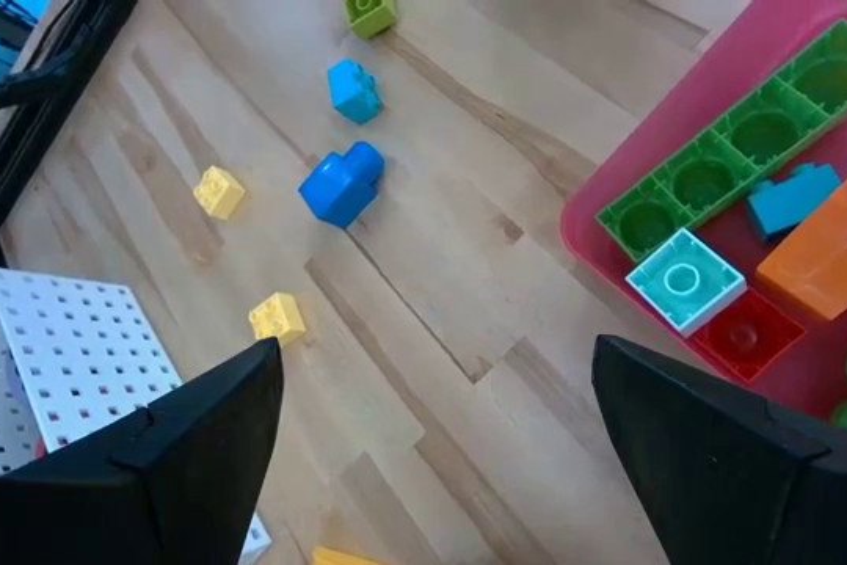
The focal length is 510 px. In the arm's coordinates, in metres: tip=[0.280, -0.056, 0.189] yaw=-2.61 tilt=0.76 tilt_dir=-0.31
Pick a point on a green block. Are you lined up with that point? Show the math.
Green block: at (733, 134)
Where the gripper would land if lowered vertically: (616, 373)
Error right in the image ≈ 0.063 m
Error up in the image ≈ 0.109 m
Image right, in the arm's axes = (cos(yaw), sin(yaw)) = (cos(-2.61), sin(-2.61)) = (-0.862, -0.507)
Image up, in the arm's axes = (-sin(yaw), cos(yaw)) = (0.507, -0.862)
Move = error right × image right + error up × image up = 0.063 × (-0.862, -0.507) + 0.109 × (0.507, -0.862) = (0.001, -0.126) m
Goal = tip + move = (0.280, -0.056) + (0.001, -0.126) = (0.281, -0.182) m
Length of the move = √(0.001² + (-0.126)²) = 0.126 m
Lined up (within 0.02 m)? 0.126 ≥ 0.02, so no
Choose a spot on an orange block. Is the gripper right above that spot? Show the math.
Orange block: at (843, 236)
Where the gripper would land if lowered vertically: (616, 373)
Error right in the image ≈ 0.091 m
Error up in the image ≈ 0.048 m
Image right, in the arm's axes = (cos(yaw), sin(yaw)) = (cos(-2.61), sin(-2.61)) = (-0.862, -0.507)
Image up, in the arm's axes = (-sin(yaw), cos(yaw)) = (0.507, -0.862)
Move = error right × image right + error up × image up = 0.091 × (-0.862, -0.507) + 0.048 × (0.507, -0.862) = (-0.054, -0.088) m
Goal = tip + move = (0.280, -0.056) + (-0.054, -0.088) = (0.226, -0.144) m
Length of the move = √((-0.054)² + (-0.088)²) = 0.103 m
Lined up (within 0.02 m)? 0.103 ≥ 0.02, so no
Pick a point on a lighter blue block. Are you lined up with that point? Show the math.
Lighter blue block: at (355, 91)
Where the gripper would land if lowered vertically: (616, 373)
Error right in the image ≈ -0.148 m
Error up in the image ≈ 0.188 m
Image right, in the arm's axes = (cos(yaw), sin(yaw)) = (cos(-2.61), sin(-2.61)) = (-0.862, -0.507)
Image up, in the arm's axes = (-sin(yaw), cos(yaw)) = (0.507, -0.862)
Move = error right × image right + error up × image up = -0.148 × (-0.862, -0.507) + 0.188 × (0.507, -0.862) = (0.223, -0.087) m
Goal = tip + move = (0.280, -0.056) + (0.223, -0.087) = (0.503, -0.143) m
Length of the move = √(0.223² + (-0.087)²) = 0.239 m
Lined up (within 0.02 m)? 0.239 ≥ 0.02, so no
